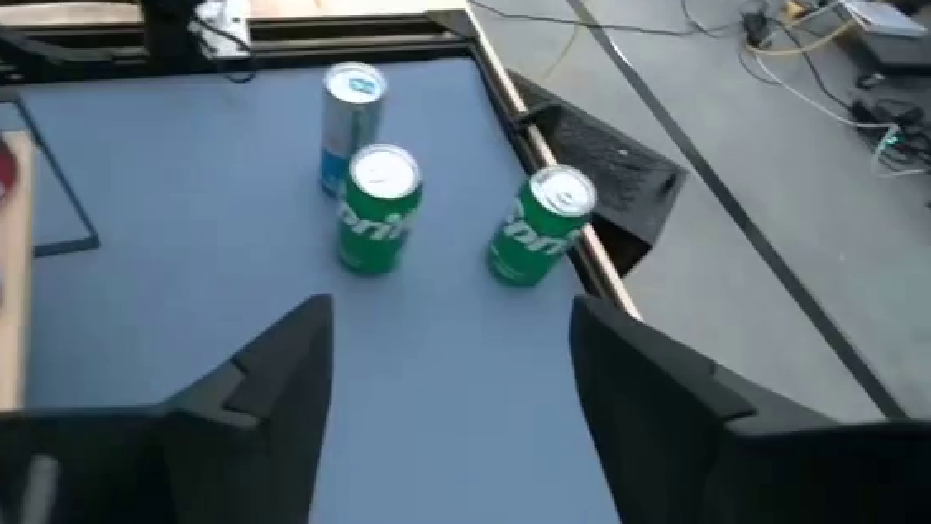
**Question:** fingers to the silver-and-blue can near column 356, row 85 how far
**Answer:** 15.0 in

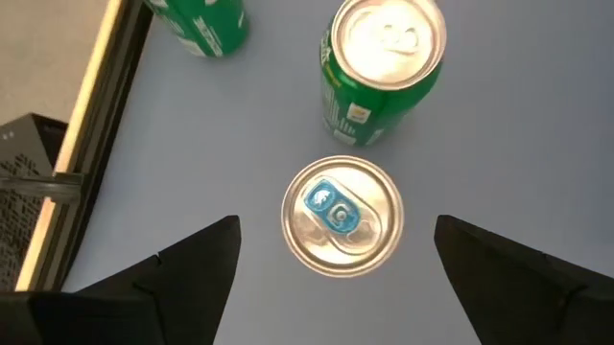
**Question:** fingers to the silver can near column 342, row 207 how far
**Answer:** 1.3 in

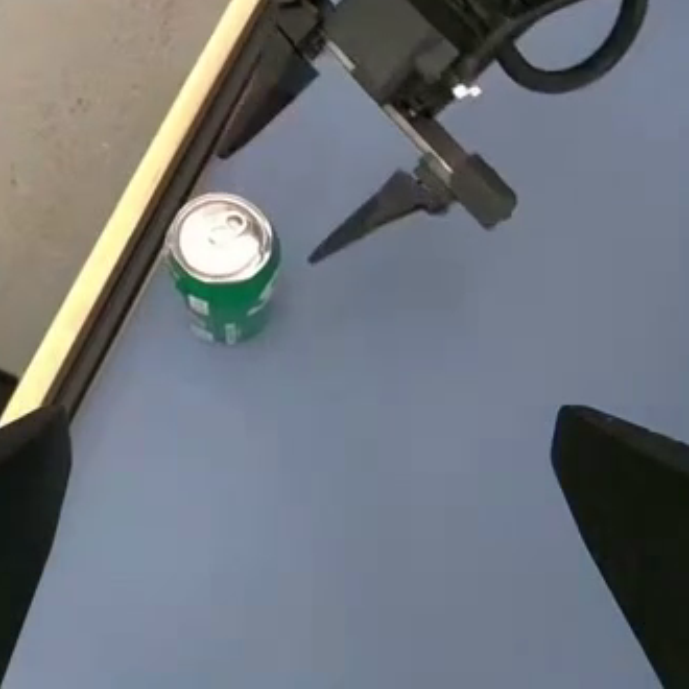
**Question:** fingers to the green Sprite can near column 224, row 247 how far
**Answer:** 10.8 in

